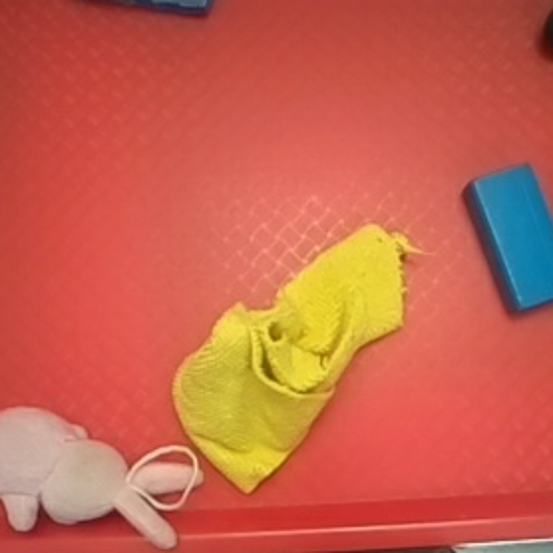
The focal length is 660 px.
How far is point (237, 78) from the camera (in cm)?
31.2
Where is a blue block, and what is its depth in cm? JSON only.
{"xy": [520, 237], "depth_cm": 29.9}
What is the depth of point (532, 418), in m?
0.30
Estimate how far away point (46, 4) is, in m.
0.32
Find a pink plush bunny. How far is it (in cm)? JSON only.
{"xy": [48, 466], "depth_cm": 27.5}
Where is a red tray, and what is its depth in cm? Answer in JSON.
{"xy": [20, 180], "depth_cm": 30.7}
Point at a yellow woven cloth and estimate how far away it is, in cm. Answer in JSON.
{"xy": [287, 361], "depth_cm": 28.5}
